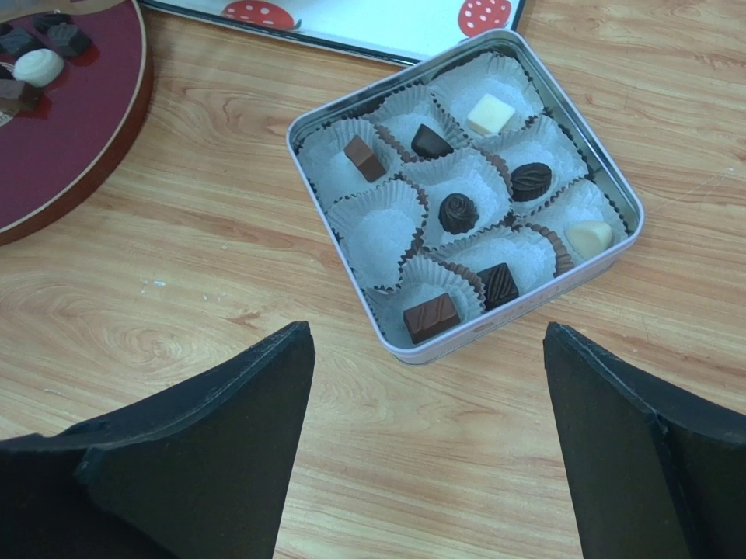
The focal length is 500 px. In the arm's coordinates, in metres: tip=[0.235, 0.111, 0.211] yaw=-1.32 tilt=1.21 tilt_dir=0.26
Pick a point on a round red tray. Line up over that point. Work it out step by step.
Round red tray: at (26, 164)
Where the gripper would land: (441, 397)
Error right in the image ≈ -0.336 m
Error up in the image ≈ 0.185 m
Image right, in the arm's axes = (cos(yaw), sin(yaw)) = (cos(-1.32), sin(-1.32)) = (0.248, -0.969)
Image up, in the arm's axes = (-sin(yaw), cos(yaw)) = (0.969, 0.248)
Move = error right * image right + error up * image up = -0.336 * (0.248, -0.969) + 0.185 * (0.969, 0.248) = (0.096, 0.371) m
Goal = tip + move = (0.235, 0.111) + (0.096, 0.371) = (0.331, 0.482) m
Distance to move = sqrt(0.096^2 + 0.371^2) = 0.383 m
Lined up to begin with (within 0.02 m)? 0.383 >= 0.02, so no
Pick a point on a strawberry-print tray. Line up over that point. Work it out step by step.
Strawberry-print tray: at (385, 29)
Where the gripper would land: (441, 397)
Error right in the image ≈ -0.045 m
Error up in the image ≈ 0.306 m
Image right, in the arm's axes = (cos(yaw), sin(yaw)) = (cos(-1.32), sin(-1.32)) = (0.248, -0.969)
Image up, in the arm's axes = (-sin(yaw), cos(yaw)) = (0.969, 0.248)
Move = error right * image right + error up * image up = -0.045 * (0.248, -0.969) + 0.306 * (0.969, 0.248) = (0.285, 0.119) m
Goal = tip + move = (0.235, 0.111) + (0.285, 0.119) = (0.520, 0.230) m
Distance to move = sqrt(0.285^2 + 0.119^2) = 0.309 m
Lined up to begin with (within 0.02 m)? 0.309 >= 0.02, so no
